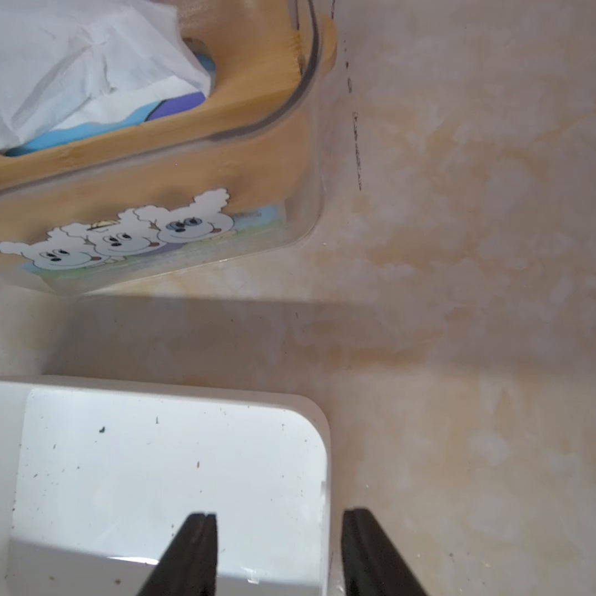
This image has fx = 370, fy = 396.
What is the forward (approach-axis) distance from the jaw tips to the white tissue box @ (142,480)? 8.6 centimeters
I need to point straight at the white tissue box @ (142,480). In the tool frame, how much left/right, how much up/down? Left 7.5 centimeters and down 7.4 centimeters
